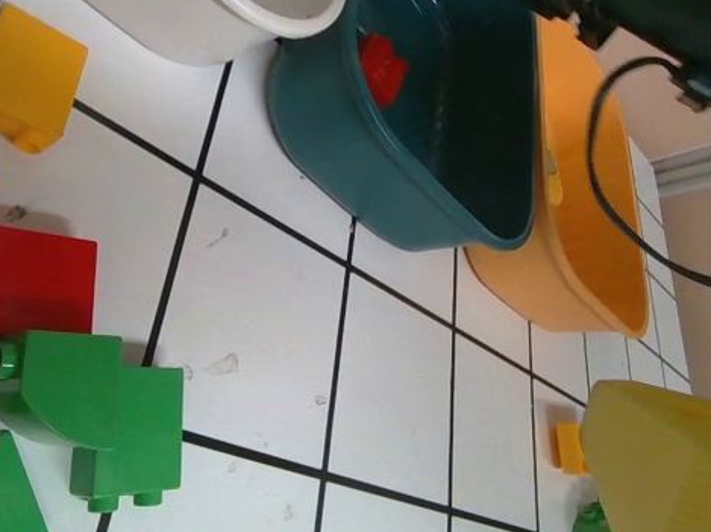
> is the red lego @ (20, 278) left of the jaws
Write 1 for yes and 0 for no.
1
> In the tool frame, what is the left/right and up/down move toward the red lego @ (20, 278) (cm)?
The gripper should go 7.9 cm to the left and 3.1 cm down.
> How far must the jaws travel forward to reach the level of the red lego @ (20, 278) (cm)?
7.9 cm in the pointing direction.
